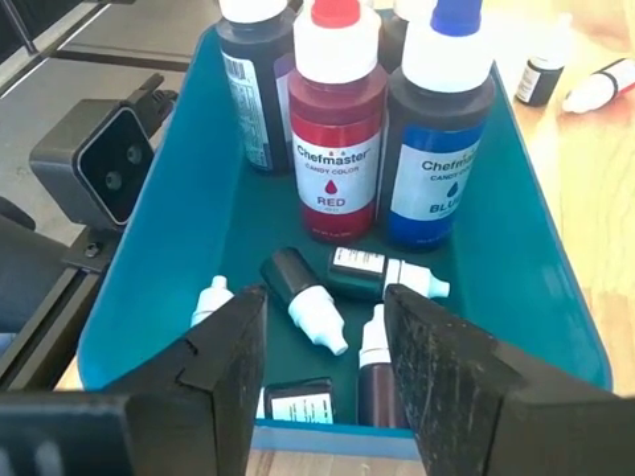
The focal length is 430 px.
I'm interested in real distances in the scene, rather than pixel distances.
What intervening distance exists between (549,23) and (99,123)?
1.024 feet

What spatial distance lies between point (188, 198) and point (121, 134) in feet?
0.177

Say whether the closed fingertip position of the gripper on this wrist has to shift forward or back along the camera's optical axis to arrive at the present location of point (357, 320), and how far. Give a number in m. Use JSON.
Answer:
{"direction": "forward", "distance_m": 0.065}

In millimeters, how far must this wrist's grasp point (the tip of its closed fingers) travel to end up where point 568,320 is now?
62

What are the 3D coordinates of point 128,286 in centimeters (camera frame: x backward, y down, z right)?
(-12.2, 1.4, -5.6)

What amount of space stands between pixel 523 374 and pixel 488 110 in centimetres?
10.0

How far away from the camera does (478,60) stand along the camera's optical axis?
12.9 cm

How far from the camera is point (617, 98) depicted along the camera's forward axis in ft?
0.845

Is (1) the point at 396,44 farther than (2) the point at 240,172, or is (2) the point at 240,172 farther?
(2) the point at 240,172

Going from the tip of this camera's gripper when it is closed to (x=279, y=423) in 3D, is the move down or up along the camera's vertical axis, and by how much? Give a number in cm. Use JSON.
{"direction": "down", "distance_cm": 2.7}

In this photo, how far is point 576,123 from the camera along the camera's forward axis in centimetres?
24.8

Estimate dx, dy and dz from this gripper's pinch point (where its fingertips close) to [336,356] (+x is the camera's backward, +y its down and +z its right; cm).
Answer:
(-5.7, 2.8, 0.4)

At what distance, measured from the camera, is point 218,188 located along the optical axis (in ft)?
0.651

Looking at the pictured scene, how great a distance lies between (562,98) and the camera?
26.1cm

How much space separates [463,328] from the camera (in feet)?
0.264

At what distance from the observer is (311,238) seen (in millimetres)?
203

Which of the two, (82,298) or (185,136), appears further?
(82,298)

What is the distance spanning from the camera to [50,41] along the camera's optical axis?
2.038 metres

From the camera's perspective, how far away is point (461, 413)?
7.3 cm

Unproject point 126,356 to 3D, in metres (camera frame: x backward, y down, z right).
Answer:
(-0.118, 0.034, -0.055)

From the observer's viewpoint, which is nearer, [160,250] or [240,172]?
[160,250]

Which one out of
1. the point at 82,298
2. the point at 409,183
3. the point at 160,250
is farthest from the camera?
the point at 82,298

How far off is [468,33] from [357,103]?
0.123ft

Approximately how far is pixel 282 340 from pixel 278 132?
3.83 inches

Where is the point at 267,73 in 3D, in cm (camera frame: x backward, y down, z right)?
(-17.8, -7.0, -2.1)

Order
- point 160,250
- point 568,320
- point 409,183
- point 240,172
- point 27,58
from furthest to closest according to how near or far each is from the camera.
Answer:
1. point 27,58
2. point 240,172
3. point 409,183
4. point 160,250
5. point 568,320

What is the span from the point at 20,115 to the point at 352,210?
2.054m
